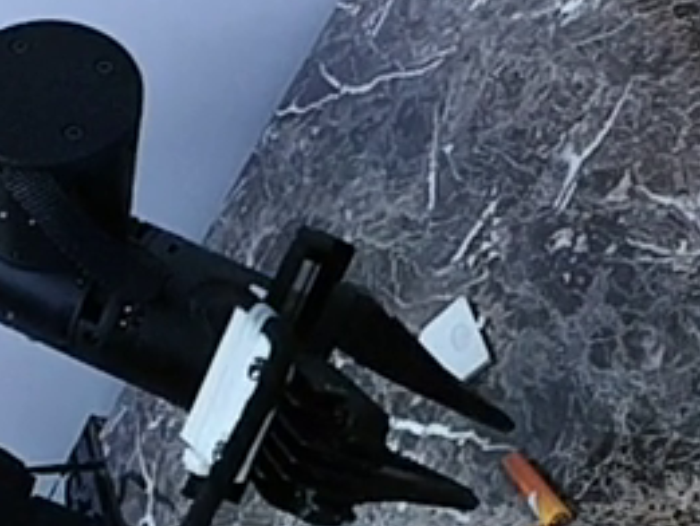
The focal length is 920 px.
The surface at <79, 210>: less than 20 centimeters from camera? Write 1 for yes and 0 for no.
0

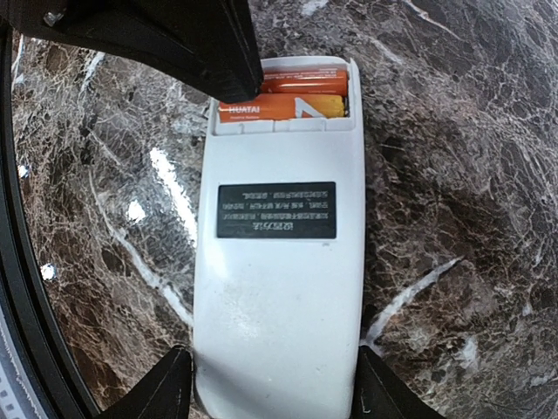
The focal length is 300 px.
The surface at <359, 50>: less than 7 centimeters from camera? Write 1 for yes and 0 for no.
0

